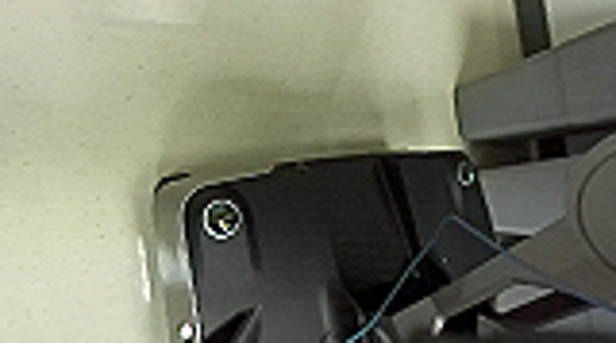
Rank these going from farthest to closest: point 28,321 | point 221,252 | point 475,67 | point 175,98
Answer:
point 475,67 > point 175,98 > point 28,321 > point 221,252

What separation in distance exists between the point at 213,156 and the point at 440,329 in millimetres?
561

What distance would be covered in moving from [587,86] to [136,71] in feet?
3.580

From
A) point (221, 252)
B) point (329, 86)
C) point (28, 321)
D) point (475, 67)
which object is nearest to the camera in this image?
point (221, 252)

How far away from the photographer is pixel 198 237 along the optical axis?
47.8cm

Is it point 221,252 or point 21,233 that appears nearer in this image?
point 221,252

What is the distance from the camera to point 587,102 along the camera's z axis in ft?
2.964

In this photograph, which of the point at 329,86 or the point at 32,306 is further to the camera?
the point at 329,86

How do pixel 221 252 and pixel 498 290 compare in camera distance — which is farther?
pixel 221 252

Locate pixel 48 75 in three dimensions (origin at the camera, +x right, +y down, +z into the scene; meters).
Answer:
(-0.490, -0.182, 0.660)

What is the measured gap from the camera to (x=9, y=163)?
620 millimetres

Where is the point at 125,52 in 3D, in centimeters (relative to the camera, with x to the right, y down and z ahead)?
(-37.8, -24.7, 72.4)

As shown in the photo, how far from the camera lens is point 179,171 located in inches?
29.19

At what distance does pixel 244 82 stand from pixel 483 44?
1.003 meters

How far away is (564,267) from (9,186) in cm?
82.1

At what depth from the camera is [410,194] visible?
66.9 cm

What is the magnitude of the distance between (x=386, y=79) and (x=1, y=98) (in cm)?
92.0

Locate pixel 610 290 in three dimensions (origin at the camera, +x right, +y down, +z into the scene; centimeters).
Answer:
(25.7, 10.2, 29.7)

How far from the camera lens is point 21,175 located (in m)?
0.626

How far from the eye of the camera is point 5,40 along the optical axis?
0.637 meters

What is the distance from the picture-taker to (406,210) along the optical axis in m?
0.672

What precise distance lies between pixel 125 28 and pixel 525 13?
4.856 feet

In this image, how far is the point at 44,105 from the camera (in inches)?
25.65
